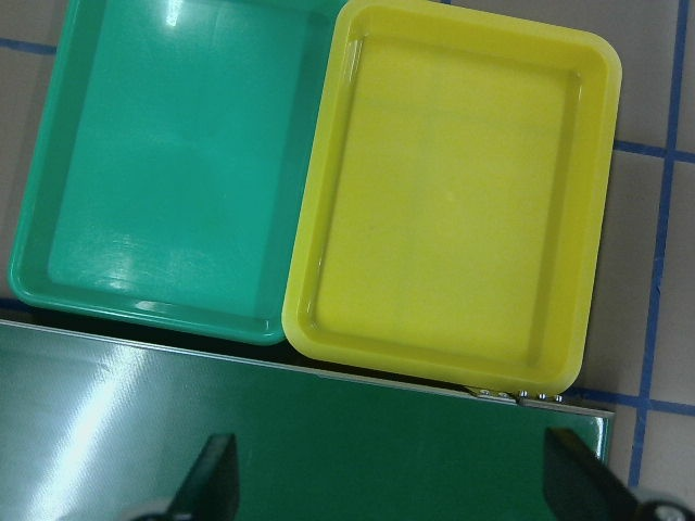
**Question:** Depth to pixel column 174, row 81, please.
**Answer:** 47 cm

**Question:** Between pixel column 544, row 252 and pixel column 109, row 41, how far is it?
**Answer:** 45 cm

**Question:** What's the depth to pixel column 630, row 150?
**Answer:** 48 cm

**Question:** What's the z-distance of pixel column 544, row 252 from the camera?
**Answer:** 47 cm

**Question:** From the camera's point of view, is pixel column 466, row 436 or pixel column 544, row 294 farther away?
**Answer:** Pixel column 544, row 294

